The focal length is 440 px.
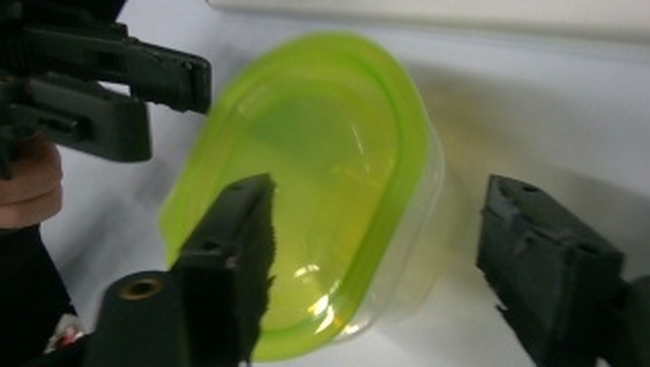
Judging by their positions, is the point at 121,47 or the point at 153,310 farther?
the point at 121,47

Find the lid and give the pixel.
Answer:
[320, 170]

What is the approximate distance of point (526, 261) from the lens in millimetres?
82

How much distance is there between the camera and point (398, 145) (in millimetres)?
114

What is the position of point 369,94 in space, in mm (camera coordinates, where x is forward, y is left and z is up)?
(129, -13, 26)

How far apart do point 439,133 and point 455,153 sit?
12 mm

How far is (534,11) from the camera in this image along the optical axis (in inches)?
6.08

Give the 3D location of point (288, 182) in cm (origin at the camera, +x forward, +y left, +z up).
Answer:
(14.5, 1.2, 0.0)

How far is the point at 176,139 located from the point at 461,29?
0.214 meters

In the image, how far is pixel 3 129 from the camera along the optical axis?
16.2 cm

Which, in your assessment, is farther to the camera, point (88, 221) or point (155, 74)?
point (88, 221)

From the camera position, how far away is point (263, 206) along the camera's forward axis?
9.4 cm

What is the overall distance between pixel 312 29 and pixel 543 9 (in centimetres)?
13.6

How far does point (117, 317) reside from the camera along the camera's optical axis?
2.43 inches

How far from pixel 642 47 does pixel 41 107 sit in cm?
19.7

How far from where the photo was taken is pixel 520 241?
0.273 feet

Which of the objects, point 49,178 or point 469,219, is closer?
point 469,219

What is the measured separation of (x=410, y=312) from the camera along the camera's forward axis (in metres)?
0.161
